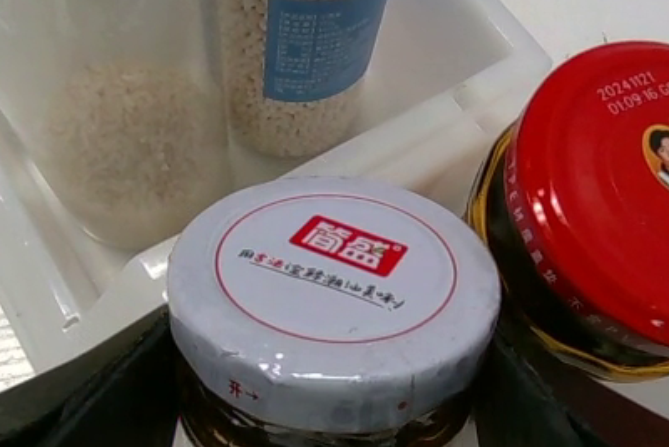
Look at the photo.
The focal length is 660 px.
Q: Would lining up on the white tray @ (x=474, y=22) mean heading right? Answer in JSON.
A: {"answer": true}
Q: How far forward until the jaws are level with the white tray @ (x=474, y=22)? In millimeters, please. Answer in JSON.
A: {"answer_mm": 195}
